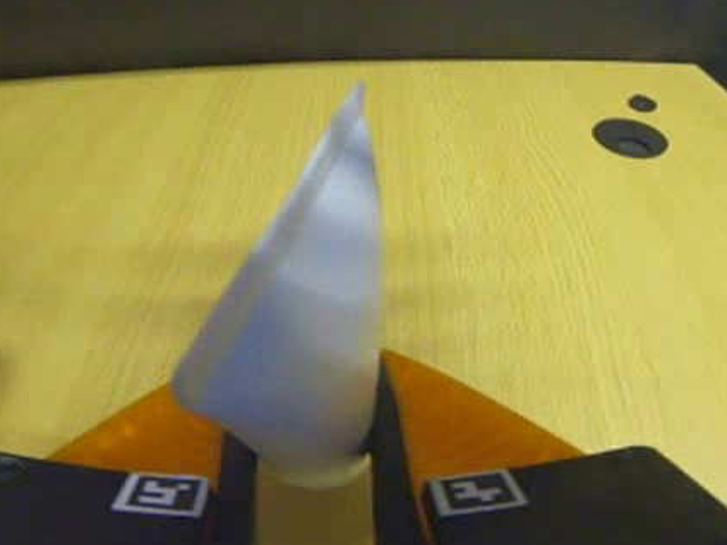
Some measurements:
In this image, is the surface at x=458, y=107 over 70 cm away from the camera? no
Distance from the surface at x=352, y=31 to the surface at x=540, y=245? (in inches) 10.3 in
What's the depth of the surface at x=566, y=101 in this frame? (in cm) 35.6 cm
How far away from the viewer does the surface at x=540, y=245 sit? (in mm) 258 mm
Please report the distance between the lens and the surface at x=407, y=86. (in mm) 375 mm
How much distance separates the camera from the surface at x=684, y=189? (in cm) 28.2 cm
